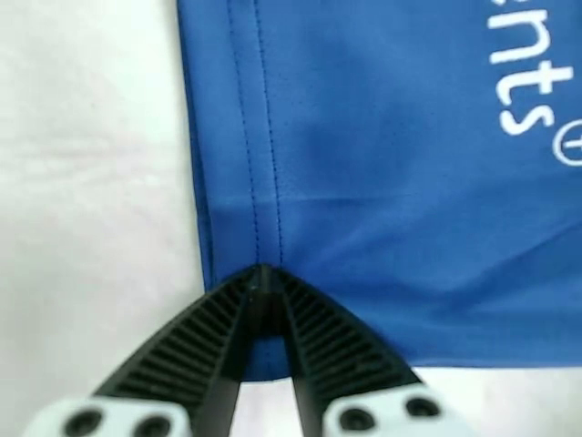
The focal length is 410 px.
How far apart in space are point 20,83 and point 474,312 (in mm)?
152

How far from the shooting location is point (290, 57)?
0.12m

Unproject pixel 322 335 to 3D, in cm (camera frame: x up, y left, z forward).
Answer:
(-2.7, -0.7, 9.4)

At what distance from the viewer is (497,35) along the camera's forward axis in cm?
11.2

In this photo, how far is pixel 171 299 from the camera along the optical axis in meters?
0.13

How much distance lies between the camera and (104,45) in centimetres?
12.0

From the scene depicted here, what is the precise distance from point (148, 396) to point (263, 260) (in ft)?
0.17

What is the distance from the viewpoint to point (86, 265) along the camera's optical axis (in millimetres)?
132

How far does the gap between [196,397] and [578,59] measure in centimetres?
13.0

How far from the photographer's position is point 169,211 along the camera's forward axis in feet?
0.41

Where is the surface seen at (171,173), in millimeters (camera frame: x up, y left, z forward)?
(14, 36, 124)

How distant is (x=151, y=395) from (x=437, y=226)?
0.09m

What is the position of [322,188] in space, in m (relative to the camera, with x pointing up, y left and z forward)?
(0.009, -0.009, 0.119)

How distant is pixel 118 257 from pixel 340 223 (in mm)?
70

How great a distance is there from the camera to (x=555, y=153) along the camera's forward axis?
115 millimetres

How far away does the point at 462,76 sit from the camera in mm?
113

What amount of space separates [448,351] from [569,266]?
42mm

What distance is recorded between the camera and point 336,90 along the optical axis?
0.12m
